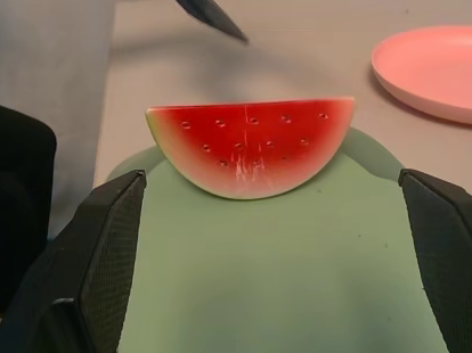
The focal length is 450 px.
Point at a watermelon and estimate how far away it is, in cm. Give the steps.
Pixel: (252, 144)
Opposite edges: (164, 155), (339, 146)
Size in the image = √((339 - 164)² + (155 - 146)²) = 175 px
Real size ≈ 11.8 cm
Depth = focal length · real size / size in the image = 450 · 11.8 / 175 = 30.3 cm
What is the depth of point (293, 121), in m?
0.298
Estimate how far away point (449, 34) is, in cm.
49.1
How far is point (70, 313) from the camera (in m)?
0.080
